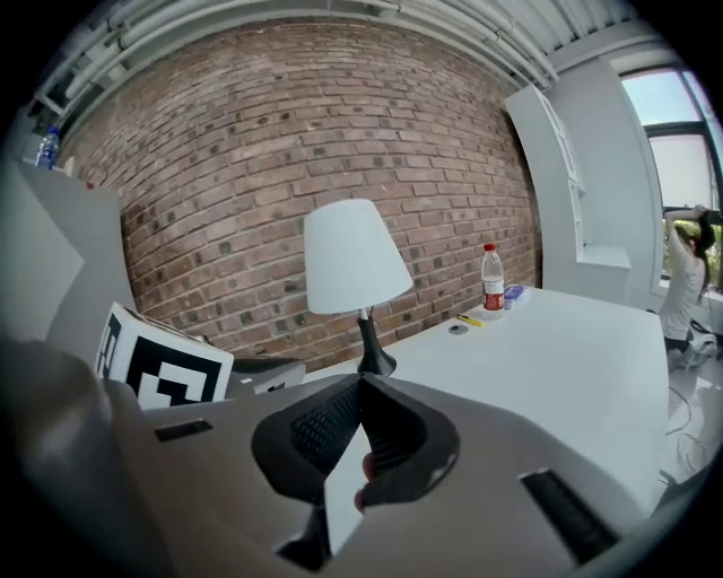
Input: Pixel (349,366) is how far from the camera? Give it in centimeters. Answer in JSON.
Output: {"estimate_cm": 42.9}
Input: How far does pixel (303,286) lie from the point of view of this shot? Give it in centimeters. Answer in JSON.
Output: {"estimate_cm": 52.6}
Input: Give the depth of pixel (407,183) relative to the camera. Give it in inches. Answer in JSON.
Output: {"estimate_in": 22.2}
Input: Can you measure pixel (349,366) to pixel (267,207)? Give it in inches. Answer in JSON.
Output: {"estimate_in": 20.7}
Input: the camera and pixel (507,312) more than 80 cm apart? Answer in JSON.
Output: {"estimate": false}
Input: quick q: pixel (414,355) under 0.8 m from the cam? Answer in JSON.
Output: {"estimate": true}
